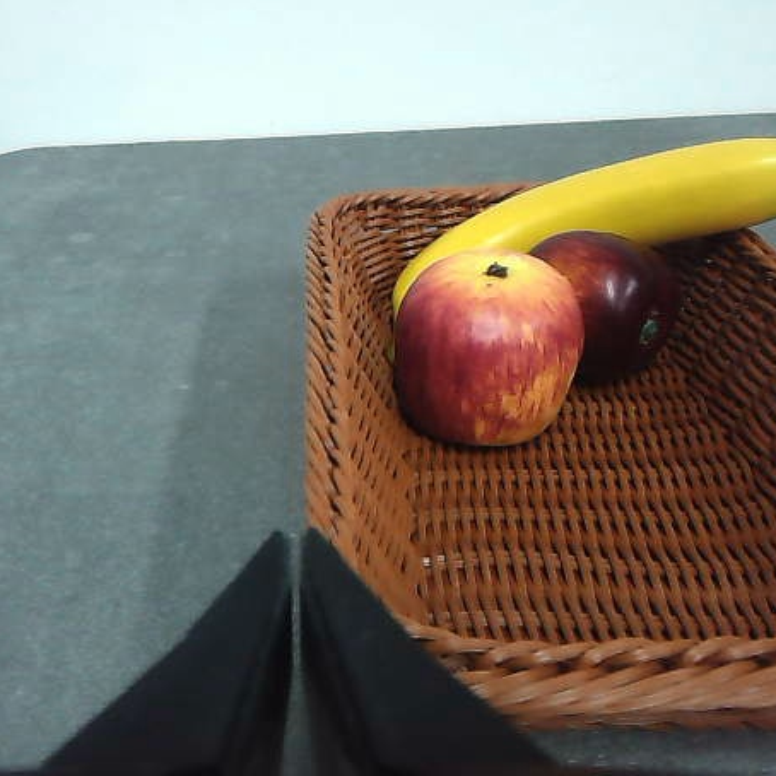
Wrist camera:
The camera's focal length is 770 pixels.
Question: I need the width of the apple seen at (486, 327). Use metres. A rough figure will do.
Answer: 0.07m.

